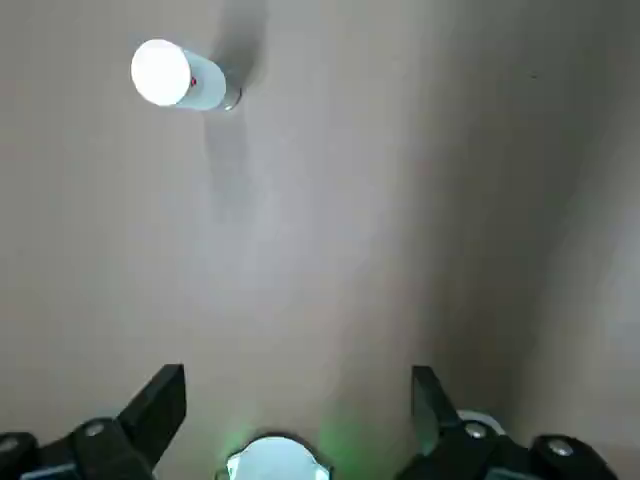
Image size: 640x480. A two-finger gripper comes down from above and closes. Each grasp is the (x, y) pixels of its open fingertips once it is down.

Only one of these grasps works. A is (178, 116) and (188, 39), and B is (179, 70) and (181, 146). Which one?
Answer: A

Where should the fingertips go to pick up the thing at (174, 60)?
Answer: [[168, 116], [181, 36]]

